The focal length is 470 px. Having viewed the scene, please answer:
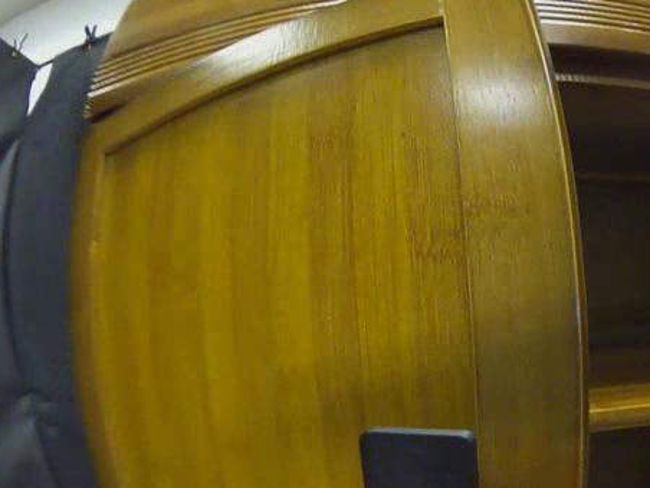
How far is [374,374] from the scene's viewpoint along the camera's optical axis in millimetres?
157

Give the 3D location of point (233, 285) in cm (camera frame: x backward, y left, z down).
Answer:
(-19.7, 4.0, 1.9)

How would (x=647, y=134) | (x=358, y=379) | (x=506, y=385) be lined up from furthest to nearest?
(x=647, y=134)
(x=358, y=379)
(x=506, y=385)

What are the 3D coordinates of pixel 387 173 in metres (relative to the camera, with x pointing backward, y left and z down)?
(-0.173, -0.022, -0.031)

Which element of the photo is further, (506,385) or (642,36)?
(642,36)

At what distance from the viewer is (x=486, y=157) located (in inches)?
5.90

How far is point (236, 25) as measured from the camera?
0.288 m

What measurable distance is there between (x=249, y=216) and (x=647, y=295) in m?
0.558

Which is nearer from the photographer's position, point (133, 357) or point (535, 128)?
point (535, 128)

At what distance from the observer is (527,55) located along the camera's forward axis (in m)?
0.144

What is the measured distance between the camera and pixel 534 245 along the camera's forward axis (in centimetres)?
13.6

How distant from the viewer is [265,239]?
192 mm

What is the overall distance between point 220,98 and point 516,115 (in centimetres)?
15.0

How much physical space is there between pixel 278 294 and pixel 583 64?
237mm

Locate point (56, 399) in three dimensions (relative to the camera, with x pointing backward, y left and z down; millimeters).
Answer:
(-809, 589, 316)

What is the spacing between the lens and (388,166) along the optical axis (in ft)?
0.567

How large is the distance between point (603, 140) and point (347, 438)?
0.370 metres

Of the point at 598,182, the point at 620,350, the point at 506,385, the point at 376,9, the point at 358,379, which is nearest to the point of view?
the point at 506,385

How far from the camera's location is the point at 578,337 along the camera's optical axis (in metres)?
0.122

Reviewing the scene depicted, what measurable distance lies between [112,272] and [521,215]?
0.716 feet

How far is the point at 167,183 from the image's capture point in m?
0.237

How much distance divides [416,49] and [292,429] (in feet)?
0.603

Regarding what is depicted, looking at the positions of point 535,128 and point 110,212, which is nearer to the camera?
point 535,128
